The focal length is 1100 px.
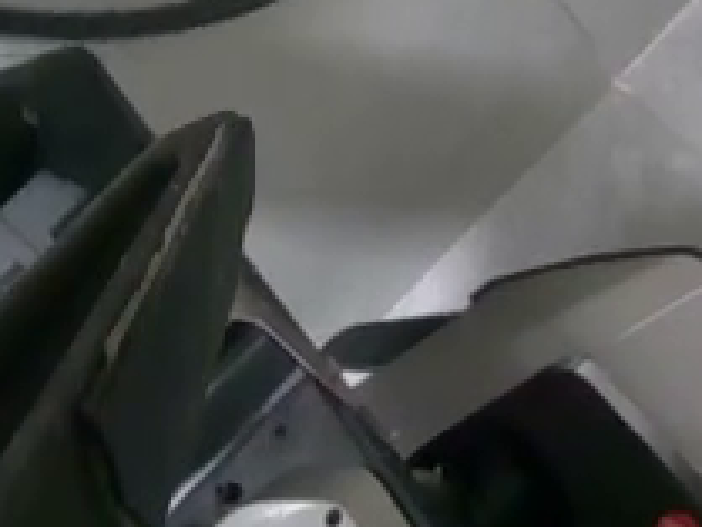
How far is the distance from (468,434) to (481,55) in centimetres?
37.0

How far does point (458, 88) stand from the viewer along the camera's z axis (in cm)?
95.2

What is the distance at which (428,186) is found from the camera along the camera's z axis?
101.5cm

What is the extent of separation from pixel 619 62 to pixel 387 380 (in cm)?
42.1

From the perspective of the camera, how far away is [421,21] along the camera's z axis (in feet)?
2.914

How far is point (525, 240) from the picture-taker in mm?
1037

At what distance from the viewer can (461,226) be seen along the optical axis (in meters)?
1.068

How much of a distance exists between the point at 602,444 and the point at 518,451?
5.7 cm

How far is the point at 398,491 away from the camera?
0.478m

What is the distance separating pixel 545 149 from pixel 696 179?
165mm

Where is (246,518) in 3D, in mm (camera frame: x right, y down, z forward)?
(-40, 105, 487)

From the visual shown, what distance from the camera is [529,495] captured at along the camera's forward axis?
2.227ft

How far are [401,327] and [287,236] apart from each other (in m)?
0.229

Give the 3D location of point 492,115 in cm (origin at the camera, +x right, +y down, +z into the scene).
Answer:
(12.7, -13.3, 98.6)

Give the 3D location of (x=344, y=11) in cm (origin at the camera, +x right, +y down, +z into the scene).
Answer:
(-0.4, -19.5, 85.9)

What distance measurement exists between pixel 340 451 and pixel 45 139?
248 millimetres

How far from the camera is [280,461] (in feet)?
1.658

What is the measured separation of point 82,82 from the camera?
659mm
